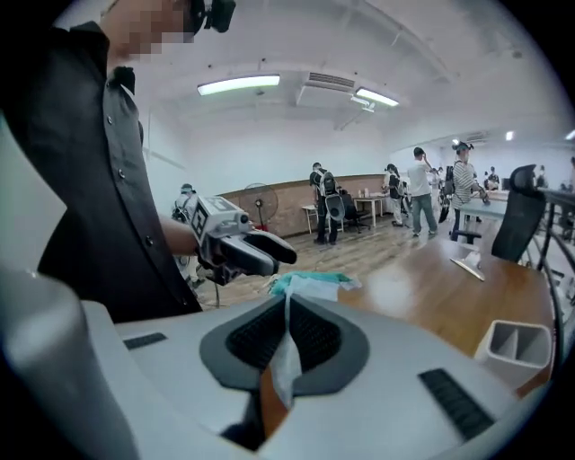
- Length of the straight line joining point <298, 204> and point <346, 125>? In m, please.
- 2.47 metres
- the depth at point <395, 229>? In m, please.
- 2.60 metres
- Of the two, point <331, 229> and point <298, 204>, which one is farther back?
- Point <298, 204>
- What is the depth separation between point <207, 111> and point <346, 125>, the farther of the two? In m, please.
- 0.77 metres
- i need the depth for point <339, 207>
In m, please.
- 2.18 metres
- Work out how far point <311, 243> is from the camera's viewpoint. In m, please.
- 2.83 metres
